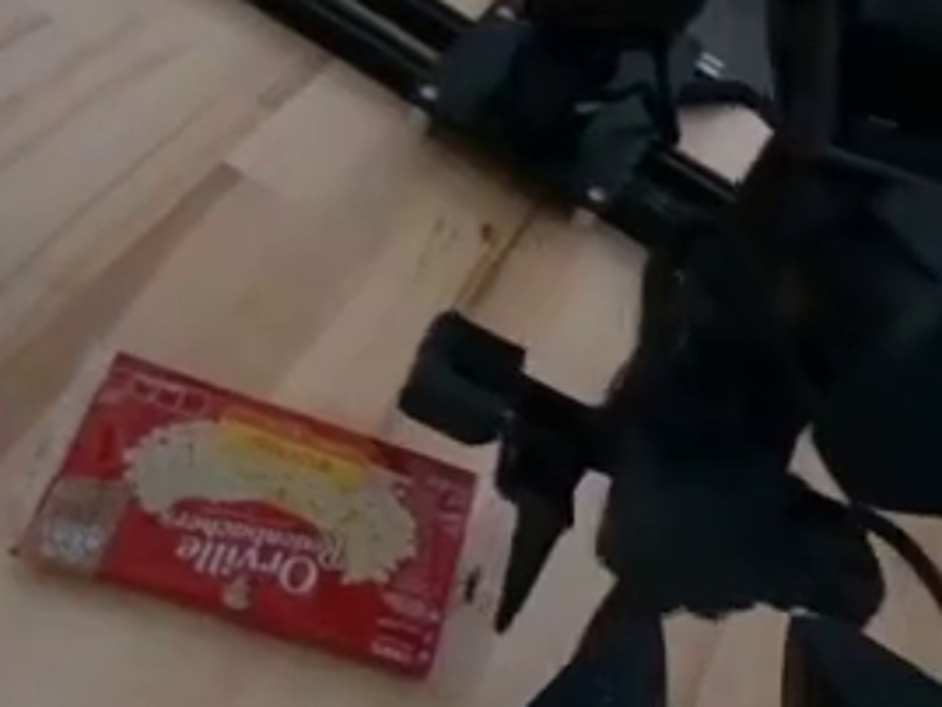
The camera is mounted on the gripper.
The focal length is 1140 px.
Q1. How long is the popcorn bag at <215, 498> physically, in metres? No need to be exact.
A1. 0.18 meters

